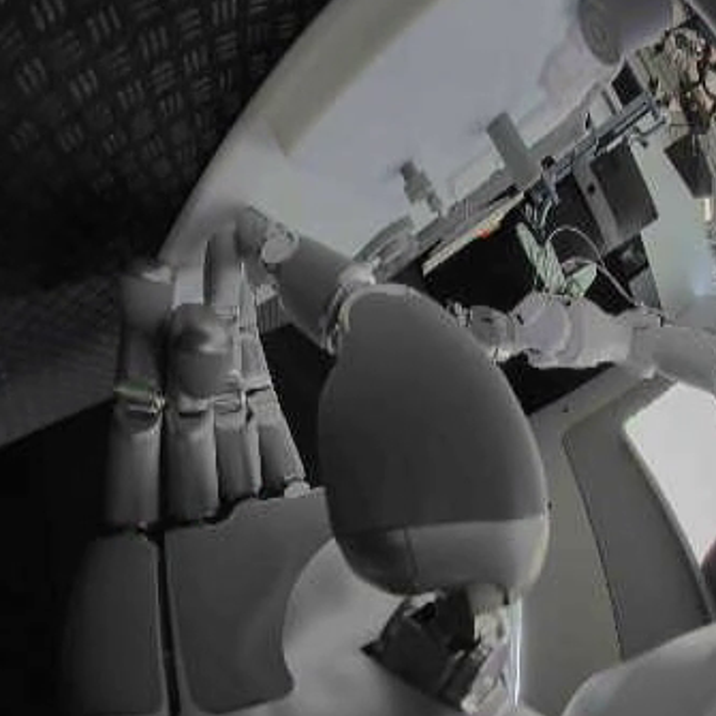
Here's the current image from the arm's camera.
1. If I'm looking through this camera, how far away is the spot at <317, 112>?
roughly 6.6 centimeters
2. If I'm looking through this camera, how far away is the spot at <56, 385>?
roughly 11.0 centimeters
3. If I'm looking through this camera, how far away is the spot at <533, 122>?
roughly 21.9 centimeters
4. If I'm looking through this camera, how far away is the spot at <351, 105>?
roughly 6.9 centimeters
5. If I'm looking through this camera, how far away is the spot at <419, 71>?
roughly 7.0 centimeters
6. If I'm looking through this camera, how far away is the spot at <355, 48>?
roughly 5.7 centimeters
